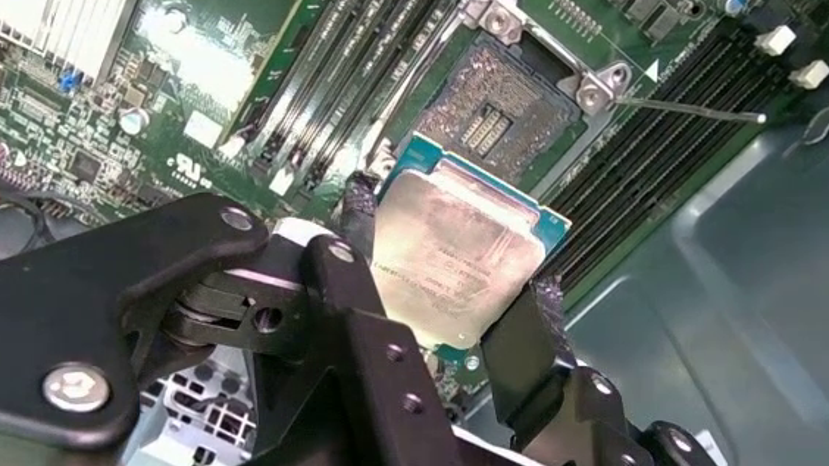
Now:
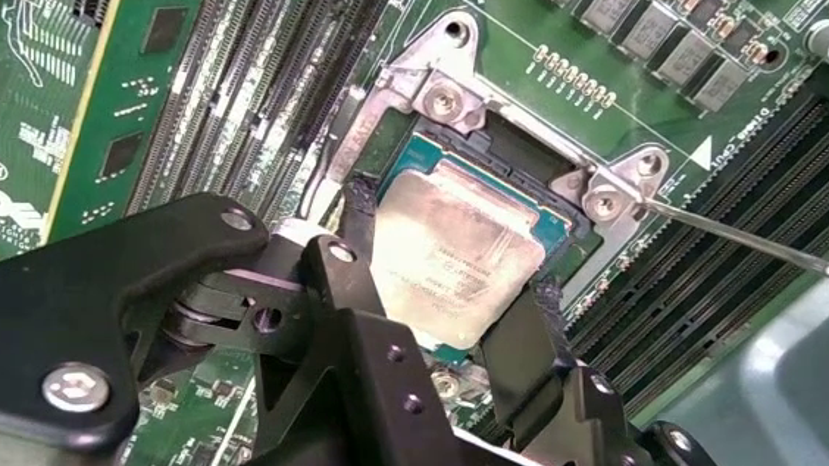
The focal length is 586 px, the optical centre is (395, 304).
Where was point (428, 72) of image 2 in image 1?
[489, 2]
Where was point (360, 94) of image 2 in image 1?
[444, 15]
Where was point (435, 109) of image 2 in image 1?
[492, 26]
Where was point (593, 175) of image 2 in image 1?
[584, 78]
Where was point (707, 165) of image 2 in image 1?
[655, 78]
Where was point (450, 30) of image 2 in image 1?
out of view
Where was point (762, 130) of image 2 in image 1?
[689, 57]
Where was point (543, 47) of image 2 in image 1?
out of view
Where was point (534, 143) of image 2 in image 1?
[549, 55]
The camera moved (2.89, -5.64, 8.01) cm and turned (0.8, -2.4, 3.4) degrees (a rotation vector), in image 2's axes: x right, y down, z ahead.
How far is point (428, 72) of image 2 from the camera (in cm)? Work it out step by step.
Same point in image 1: (489, 2)
Lens distortion: small
Corrected for the turn = (489, 2) rotated by (-0.8, 2.4, -3.4) degrees = (496, 4)
Shift in x = 496 − 428 = 68 px
Pixels from centre = 496 − 395 = 101 px
Depth = (focal length × move right − pixels from centre × move ahead) / shift = (586 × 2.89 − 101 × 8.01) / 68 = (1693.54 − 809.01) / 68 = 884.53 / 68 = 13.0 cm
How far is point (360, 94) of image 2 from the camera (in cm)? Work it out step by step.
Same point in image 1: (444, 15)
Lens distortion: small
Corrected for the turn = (444, 15) rotated by (-0.8, 2.4, -3.4) degrees = (451, 21)
Shift in x = 451 − 360 = 91 px
Pixels from centre = 451 − 395 = 56 px
Depth = (focal length × move right − pixels from centre × move ahead) / shift = (586 × 2.89 − 56 × 8.01) / 91 = (1693.54 − 448.56) / 91 = 1244.98 / 91 = 13.7 cm
